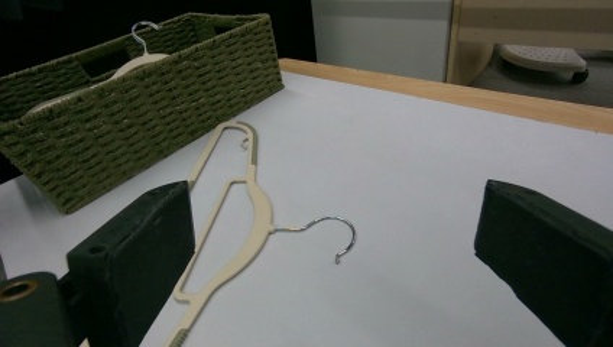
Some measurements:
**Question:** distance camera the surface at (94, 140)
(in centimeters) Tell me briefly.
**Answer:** 37.3 cm or so.

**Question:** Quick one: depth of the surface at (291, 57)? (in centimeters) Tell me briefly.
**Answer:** Close to 158.2 cm.

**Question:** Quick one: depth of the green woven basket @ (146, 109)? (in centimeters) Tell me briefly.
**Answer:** Around 40.3 cm.

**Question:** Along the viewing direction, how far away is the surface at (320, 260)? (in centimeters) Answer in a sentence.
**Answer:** The depth is 26.8 cm.

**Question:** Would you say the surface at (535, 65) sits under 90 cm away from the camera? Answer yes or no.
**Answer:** no

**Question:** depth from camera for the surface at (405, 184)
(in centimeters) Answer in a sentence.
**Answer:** I'd estimate 32.0 cm.

